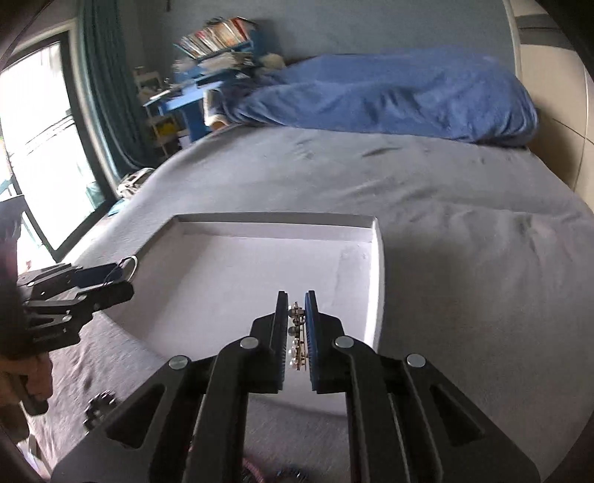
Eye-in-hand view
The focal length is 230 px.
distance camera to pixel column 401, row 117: 637 millimeters
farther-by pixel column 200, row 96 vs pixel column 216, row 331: 987 millimeters
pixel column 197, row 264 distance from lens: 275 millimeters
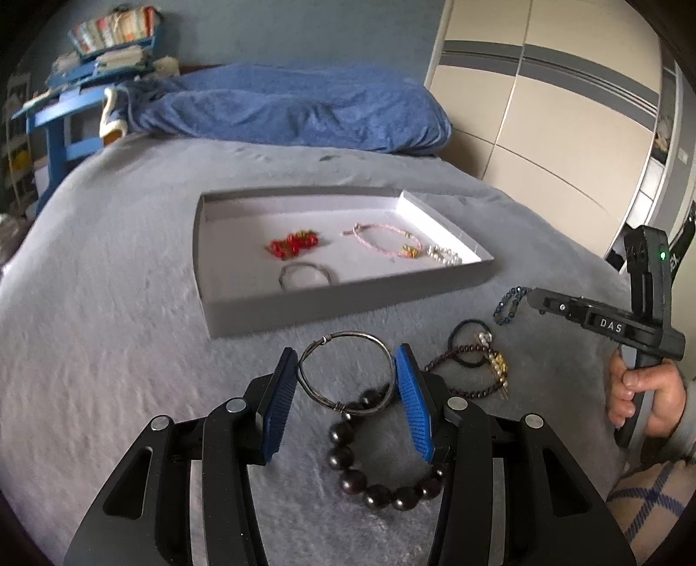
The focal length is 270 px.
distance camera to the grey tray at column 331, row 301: 190 millimeters
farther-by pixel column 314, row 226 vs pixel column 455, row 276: 66 millimeters
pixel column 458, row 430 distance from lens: 64 millimeters
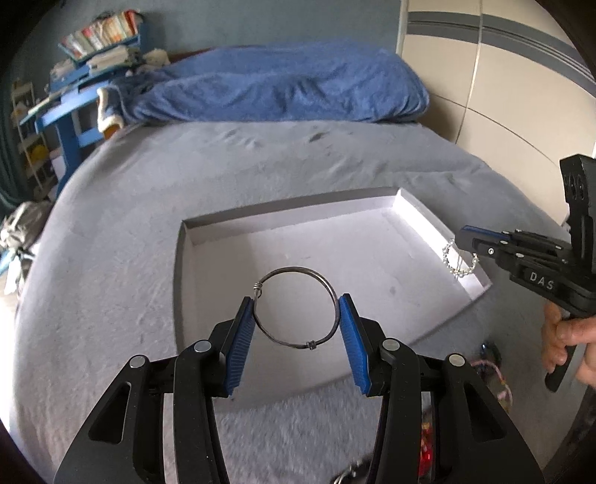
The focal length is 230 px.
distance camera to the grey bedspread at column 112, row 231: 255 millimeters
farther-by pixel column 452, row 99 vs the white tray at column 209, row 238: 796 millimeters
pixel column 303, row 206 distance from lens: 269 millimeters
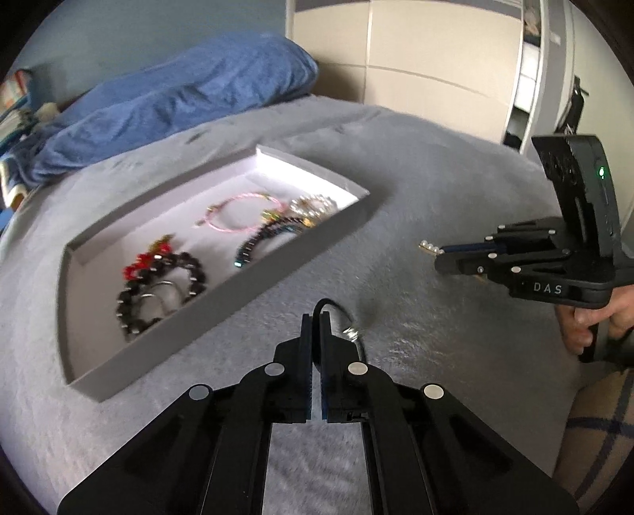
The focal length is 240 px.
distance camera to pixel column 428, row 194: 295 millimeters
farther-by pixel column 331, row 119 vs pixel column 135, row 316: 437 millimeters
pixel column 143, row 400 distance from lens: 111 millimeters
